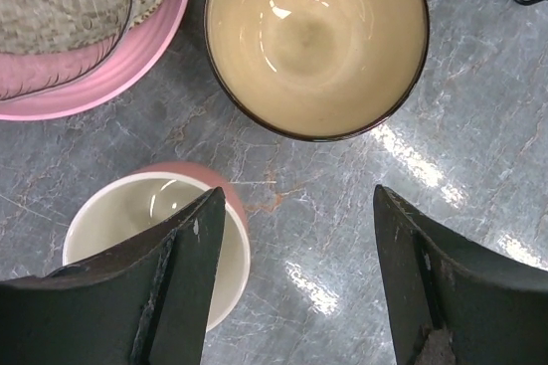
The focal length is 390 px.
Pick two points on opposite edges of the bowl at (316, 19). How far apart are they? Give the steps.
Real span ≈ 12.8 cm
Opposite edges: (204, 24), (429, 24)
Span in pixels = 429 - 204 = 225 px
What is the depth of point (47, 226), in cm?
26.3
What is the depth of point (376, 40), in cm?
25.6
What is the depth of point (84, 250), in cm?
17.9
